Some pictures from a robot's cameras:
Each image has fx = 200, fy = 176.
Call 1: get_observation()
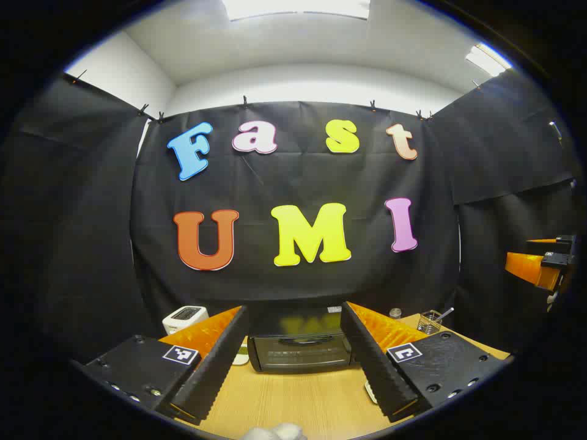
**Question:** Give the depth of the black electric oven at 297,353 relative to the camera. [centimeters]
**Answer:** 38.8

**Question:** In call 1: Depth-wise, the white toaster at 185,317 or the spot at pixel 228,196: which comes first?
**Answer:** white toaster at 185,317

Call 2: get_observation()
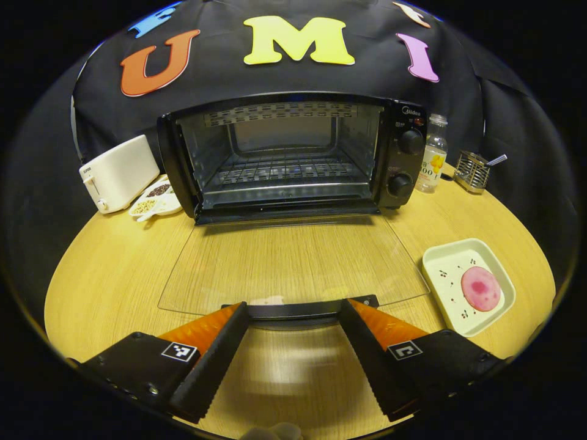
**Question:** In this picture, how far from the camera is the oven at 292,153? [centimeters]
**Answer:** 39.4

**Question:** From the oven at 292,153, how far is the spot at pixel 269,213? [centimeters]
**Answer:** 20.7

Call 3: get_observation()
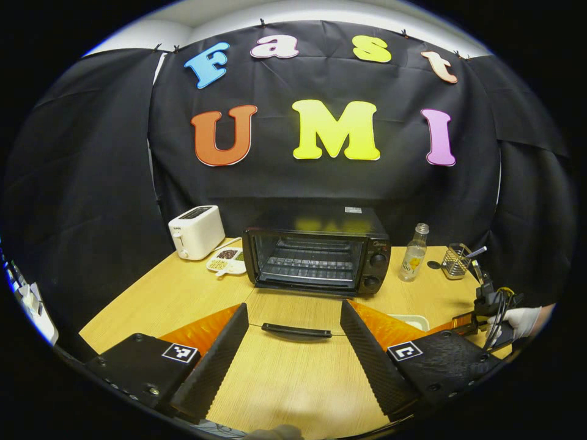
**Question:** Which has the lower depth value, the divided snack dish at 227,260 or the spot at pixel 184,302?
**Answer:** spot at pixel 184,302

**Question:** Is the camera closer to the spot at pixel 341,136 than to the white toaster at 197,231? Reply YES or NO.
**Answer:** NO

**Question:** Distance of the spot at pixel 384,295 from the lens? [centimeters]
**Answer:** 42.1

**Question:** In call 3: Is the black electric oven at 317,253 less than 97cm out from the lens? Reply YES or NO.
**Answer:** YES

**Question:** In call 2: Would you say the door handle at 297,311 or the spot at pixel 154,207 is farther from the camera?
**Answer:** spot at pixel 154,207

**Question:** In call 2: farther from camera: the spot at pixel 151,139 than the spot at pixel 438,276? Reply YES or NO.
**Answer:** YES

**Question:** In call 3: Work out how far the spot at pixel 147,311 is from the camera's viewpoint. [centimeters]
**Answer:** 34.3

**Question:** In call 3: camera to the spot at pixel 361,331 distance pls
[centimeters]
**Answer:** 9.5

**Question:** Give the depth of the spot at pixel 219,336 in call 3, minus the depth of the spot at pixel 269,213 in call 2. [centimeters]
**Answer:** -16.9

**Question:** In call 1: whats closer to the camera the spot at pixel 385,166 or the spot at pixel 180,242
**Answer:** spot at pixel 180,242

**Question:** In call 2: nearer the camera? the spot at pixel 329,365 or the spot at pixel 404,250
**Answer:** spot at pixel 329,365

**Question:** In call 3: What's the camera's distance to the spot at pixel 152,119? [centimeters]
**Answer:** 60.3

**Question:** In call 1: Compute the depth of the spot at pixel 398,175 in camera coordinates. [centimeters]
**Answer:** 86.6

